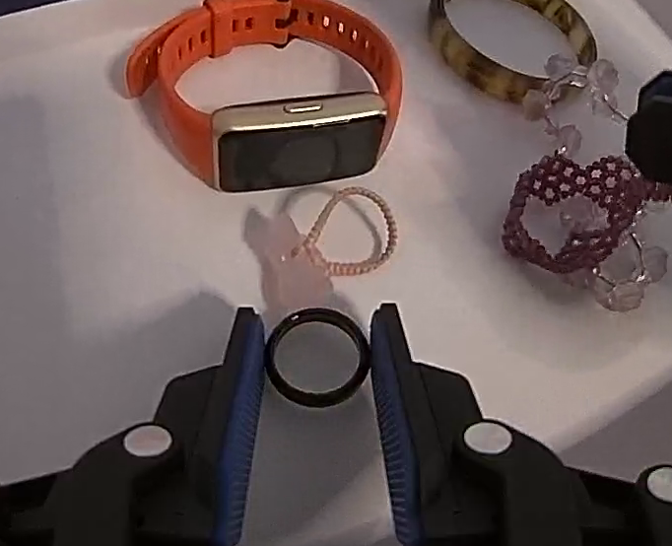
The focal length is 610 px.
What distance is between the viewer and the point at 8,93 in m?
0.150

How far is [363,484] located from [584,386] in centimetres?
6.1

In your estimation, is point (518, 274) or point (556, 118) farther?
point (556, 118)

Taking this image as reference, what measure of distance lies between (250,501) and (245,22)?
0.130 metres

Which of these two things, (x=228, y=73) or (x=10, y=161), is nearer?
(x=10, y=161)

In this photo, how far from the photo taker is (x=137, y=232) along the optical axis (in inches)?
5.55

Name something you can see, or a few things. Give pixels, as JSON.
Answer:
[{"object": "tortoiseshell bangle", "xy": [510, 33]}, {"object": "pink bead ring", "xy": [338, 239]}, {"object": "clear crystal bracelet", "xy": [624, 284]}, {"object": "purple beaded bracelet", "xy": [570, 210]}, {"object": "orange smart band", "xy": [269, 106]}, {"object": "black ring", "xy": [317, 372]}]

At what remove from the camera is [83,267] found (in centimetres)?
13.5

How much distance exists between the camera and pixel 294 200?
15.2 centimetres

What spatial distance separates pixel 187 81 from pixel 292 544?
12.5 centimetres

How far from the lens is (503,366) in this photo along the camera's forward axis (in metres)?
0.142

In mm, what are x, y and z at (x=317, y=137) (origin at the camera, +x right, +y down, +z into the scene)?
(-4, -31, 138)

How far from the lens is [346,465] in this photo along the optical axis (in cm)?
12.6

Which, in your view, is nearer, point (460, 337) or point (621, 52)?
point (460, 337)

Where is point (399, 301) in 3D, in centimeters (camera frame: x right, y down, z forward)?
(1.5, 0.7, 14.5)

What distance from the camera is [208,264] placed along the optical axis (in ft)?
0.462

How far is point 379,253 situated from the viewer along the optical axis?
14.9 centimetres

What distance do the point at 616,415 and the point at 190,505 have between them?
0.110m
